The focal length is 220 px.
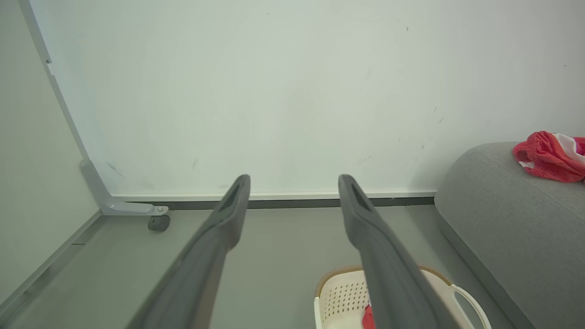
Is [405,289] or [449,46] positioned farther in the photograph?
[449,46]

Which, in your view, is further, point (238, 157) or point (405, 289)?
point (238, 157)

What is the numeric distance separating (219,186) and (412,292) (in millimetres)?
747

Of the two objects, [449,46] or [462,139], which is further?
[462,139]

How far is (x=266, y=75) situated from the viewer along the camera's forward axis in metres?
0.591

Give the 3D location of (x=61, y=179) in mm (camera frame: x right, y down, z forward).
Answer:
(-601, 17, 537)

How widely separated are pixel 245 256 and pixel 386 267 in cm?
63.6

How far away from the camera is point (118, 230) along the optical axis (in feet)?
2.261

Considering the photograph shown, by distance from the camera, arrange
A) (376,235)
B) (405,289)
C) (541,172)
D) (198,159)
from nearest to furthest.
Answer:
1. (405,289)
2. (376,235)
3. (541,172)
4. (198,159)

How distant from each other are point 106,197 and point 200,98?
1.403 feet

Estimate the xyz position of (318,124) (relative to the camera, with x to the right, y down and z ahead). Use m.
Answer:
(0.073, -0.149, 0.671)

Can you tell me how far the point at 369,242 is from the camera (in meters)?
0.087

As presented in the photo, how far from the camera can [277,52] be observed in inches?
22.29

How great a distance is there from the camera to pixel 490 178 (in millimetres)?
533

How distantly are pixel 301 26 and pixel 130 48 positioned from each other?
0.430 m

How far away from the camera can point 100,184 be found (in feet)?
2.097

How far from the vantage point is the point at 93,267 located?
0.578 m

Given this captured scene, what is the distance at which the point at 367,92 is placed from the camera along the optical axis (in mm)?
635

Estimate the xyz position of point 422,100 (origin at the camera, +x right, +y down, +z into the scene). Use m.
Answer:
(0.385, -0.219, 0.660)

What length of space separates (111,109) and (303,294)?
2.394ft

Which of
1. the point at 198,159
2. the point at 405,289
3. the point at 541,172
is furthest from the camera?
the point at 198,159

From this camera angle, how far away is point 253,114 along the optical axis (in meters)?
0.639

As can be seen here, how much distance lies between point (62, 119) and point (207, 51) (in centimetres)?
41.0
